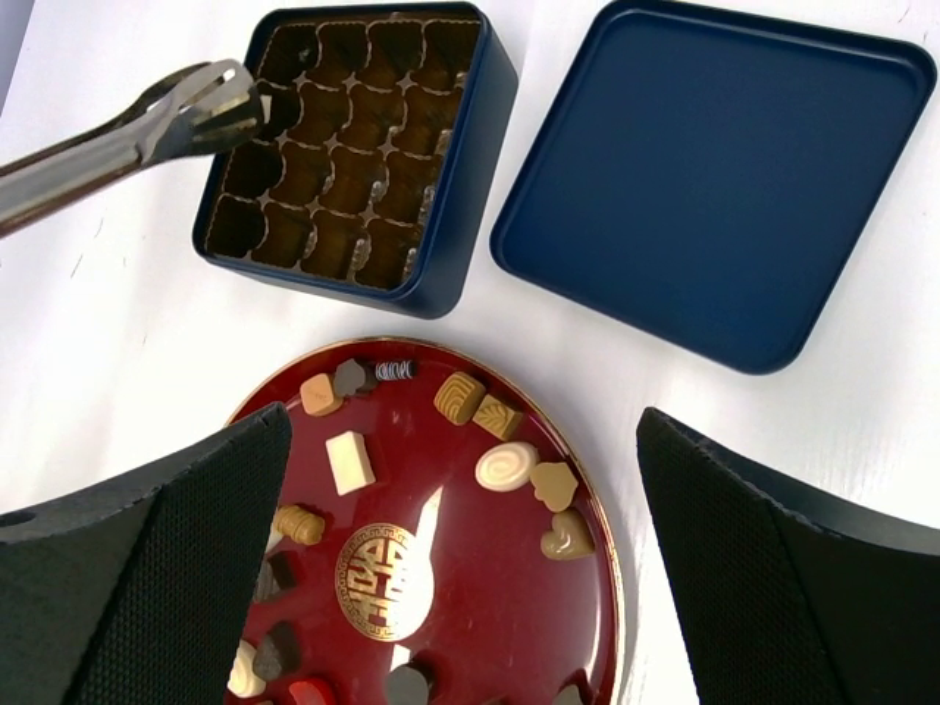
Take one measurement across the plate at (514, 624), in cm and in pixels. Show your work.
Physical size ≈ 19.2 cm
Opposite edges: (424, 342), (424, 667)
Size in pixels = 667 − 342 = 325 px
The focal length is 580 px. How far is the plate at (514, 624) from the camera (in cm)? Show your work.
Distance from the camera = focal length × physical size ÷ size in pixels = 580 × 19.2 ÷ 325 = 34.3 cm
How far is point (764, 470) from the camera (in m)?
0.102
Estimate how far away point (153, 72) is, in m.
0.533
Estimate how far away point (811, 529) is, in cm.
7.4
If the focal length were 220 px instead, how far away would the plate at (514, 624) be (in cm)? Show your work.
Distance from the camera = focal length × physical size ÷ size in pixels = 220 × 19.2 ÷ 325 = 13.0 cm
